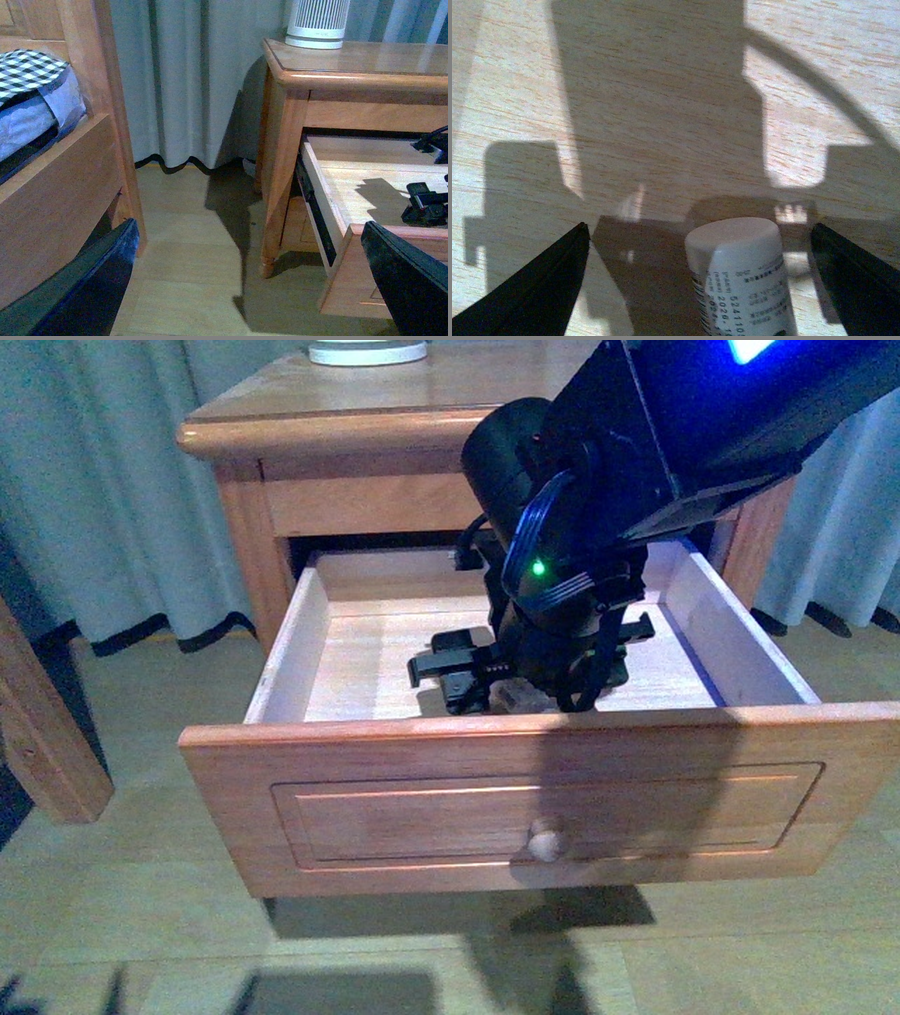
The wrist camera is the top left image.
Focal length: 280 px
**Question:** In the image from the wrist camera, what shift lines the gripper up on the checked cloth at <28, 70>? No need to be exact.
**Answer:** 260 mm to the left; 5 mm up

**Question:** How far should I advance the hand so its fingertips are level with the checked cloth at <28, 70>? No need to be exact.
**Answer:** 297 mm

